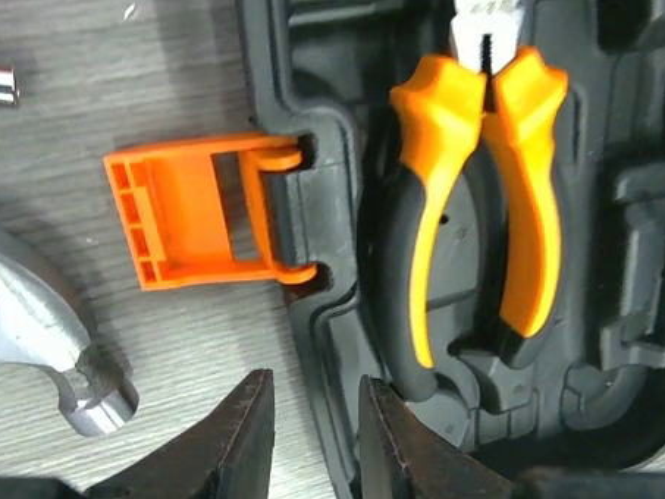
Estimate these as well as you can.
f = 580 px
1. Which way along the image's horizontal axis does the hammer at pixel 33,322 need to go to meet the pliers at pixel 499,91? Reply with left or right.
Right.
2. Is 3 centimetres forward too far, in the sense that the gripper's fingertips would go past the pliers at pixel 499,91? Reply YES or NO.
NO.
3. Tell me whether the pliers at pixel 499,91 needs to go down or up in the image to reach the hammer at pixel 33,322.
Down.
